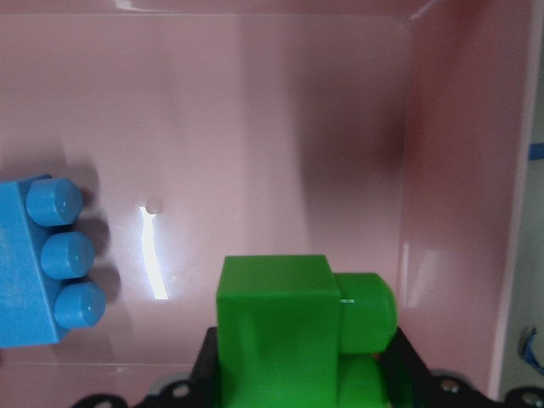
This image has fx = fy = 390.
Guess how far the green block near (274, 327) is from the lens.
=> The green block near (274, 327) lies at roughly 12.2 centimetres from the camera.
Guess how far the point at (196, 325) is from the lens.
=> The point at (196, 325) lies at roughly 25.4 centimetres from the camera.
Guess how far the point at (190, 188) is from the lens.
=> The point at (190, 188) lies at roughly 23.5 centimetres from the camera.
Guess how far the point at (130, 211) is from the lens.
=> The point at (130, 211) lies at roughly 23.8 centimetres from the camera.
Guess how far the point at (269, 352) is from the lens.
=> The point at (269, 352) lies at roughly 12.3 centimetres from the camera.
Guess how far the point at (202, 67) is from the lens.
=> The point at (202, 67) lies at roughly 22.1 centimetres from the camera.
